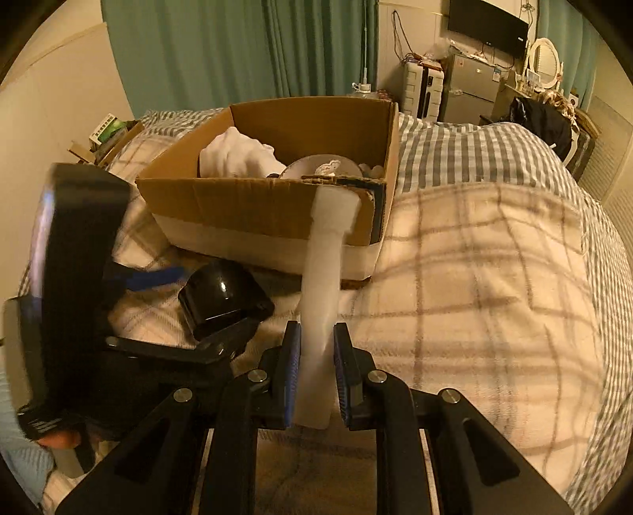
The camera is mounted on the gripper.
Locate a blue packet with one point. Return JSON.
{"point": null}
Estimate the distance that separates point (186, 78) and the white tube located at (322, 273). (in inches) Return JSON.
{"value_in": 52.7}
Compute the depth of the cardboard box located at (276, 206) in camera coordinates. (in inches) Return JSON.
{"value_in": 5.8}
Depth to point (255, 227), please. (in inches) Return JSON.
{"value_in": 6.6}
